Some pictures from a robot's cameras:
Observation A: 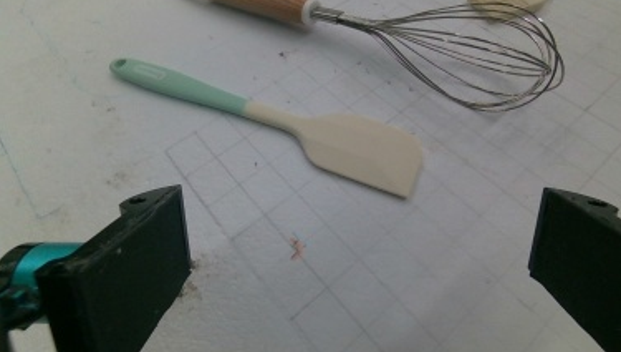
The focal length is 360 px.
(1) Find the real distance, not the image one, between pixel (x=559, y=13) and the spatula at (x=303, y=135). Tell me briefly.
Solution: Around 20 centimeters, point to point.
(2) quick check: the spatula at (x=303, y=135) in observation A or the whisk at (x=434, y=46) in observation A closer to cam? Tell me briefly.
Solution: It's the spatula.
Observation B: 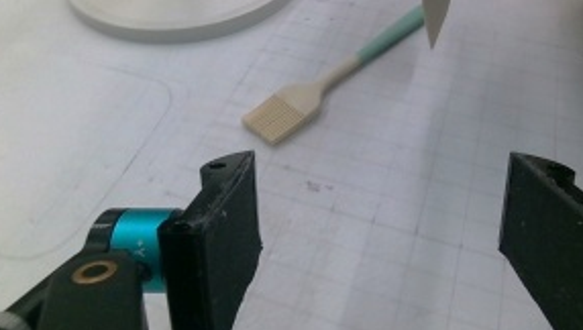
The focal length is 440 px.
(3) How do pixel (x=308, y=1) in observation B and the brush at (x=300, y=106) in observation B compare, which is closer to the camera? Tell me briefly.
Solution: That would be the brush at (x=300, y=106) in observation B.
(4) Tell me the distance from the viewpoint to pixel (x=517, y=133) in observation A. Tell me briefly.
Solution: The camera is 19 centimeters from pixel (x=517, y=133) in observation A.
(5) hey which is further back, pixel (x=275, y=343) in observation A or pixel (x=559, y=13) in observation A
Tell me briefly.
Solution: It would be pixel (x=559, y=13) in observation A.
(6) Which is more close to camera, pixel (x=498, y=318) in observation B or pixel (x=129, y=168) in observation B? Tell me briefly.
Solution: Pretty sure it's pixel (x=498, y=318) in observation B.
